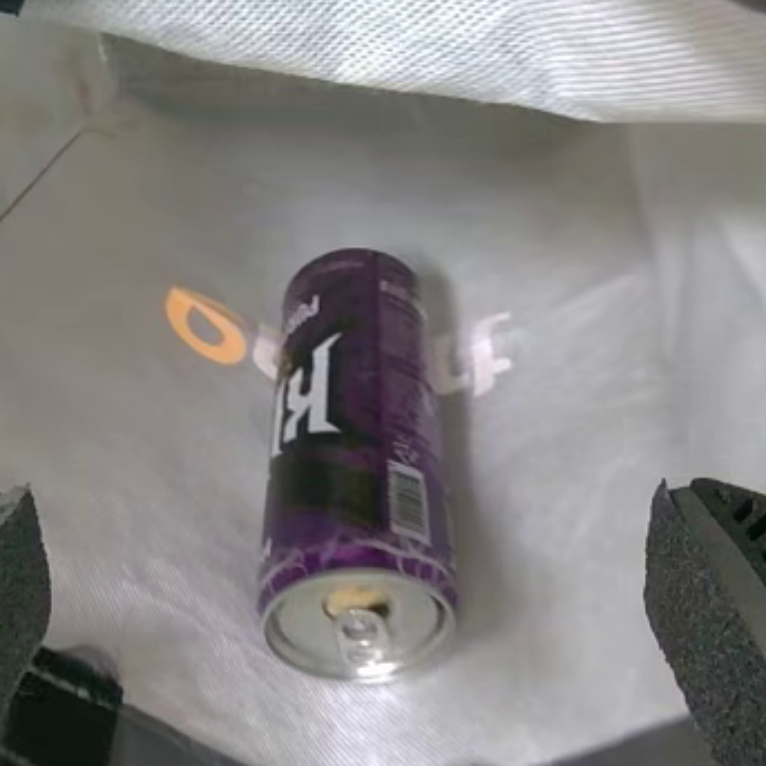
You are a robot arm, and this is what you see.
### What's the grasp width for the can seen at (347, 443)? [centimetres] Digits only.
5.4

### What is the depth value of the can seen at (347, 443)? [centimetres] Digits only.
27.1

